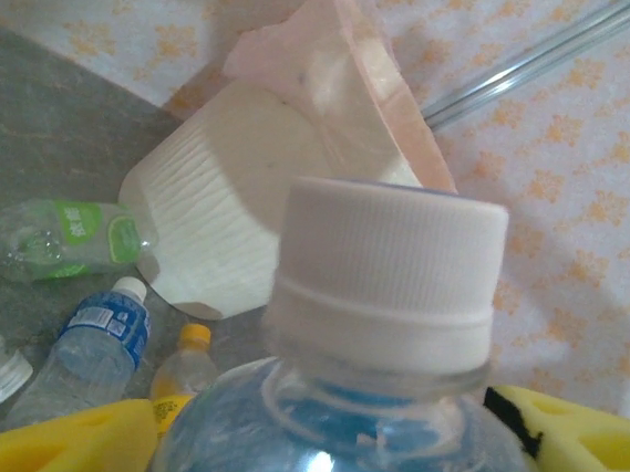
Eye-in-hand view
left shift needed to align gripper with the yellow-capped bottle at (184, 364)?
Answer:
Yes.
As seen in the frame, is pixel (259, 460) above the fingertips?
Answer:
No.
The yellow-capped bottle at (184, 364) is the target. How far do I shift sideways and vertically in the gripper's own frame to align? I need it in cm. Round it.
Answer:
left 12; down 20
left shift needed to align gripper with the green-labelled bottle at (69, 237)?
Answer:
Yes.
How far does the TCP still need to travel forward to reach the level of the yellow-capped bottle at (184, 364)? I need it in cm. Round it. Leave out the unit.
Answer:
24
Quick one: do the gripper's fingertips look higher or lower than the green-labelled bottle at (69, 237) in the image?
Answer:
Lower.
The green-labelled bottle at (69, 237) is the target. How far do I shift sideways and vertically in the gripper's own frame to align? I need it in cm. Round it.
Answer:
left 20; down 7
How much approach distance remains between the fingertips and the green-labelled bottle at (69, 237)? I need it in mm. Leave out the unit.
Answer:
238
